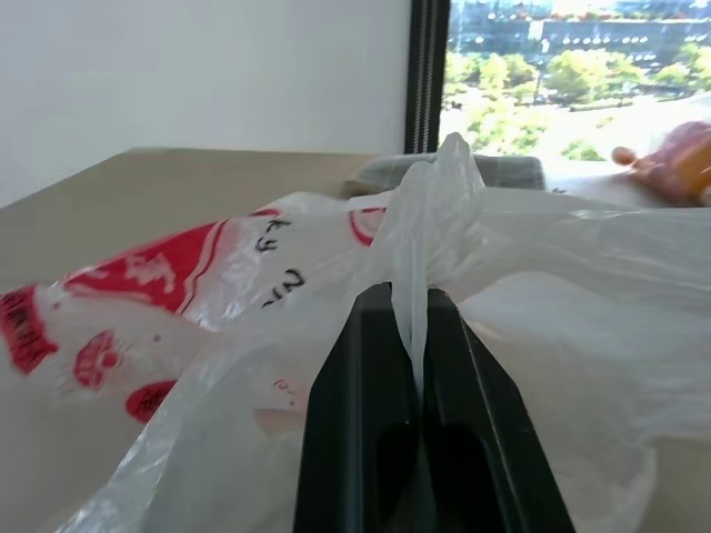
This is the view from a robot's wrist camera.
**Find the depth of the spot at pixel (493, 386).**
6.4 cm or so.

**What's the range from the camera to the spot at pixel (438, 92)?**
About 82.1 cm from the camera.

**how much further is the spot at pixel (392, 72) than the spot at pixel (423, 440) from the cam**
By about 70.3 cm.

